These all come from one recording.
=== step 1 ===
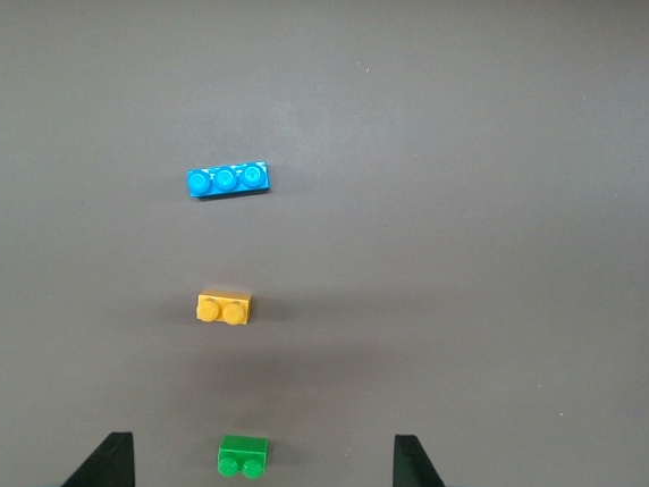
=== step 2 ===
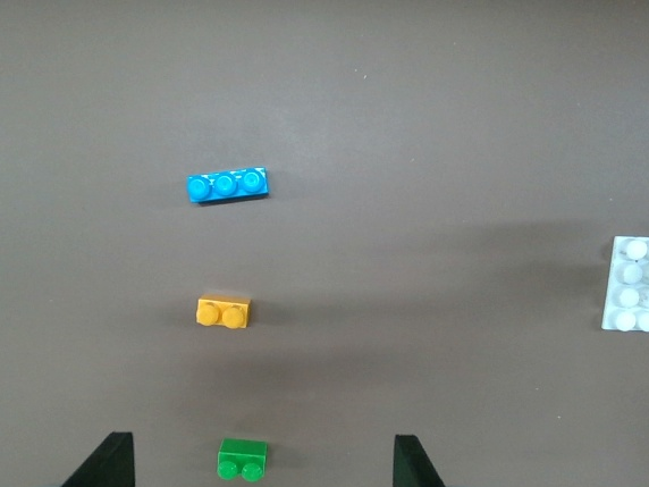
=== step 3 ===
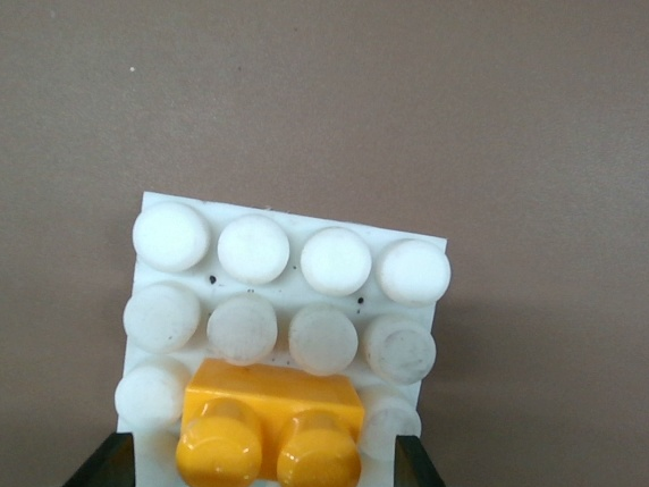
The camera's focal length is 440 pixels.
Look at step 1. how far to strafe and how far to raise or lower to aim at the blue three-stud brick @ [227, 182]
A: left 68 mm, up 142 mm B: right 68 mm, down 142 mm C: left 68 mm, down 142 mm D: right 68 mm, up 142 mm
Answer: A
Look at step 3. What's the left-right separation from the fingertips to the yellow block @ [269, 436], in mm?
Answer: right 2 mm
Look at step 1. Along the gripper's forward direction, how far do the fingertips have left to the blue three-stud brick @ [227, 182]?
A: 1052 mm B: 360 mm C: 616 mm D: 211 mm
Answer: B
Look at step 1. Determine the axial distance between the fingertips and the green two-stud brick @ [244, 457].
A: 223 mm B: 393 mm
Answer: B
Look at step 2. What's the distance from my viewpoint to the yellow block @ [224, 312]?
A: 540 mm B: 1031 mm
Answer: A
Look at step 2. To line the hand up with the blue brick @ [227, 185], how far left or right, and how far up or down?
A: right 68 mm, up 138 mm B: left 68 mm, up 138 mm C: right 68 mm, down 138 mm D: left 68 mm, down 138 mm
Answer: B
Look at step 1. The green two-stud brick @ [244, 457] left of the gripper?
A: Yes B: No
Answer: A
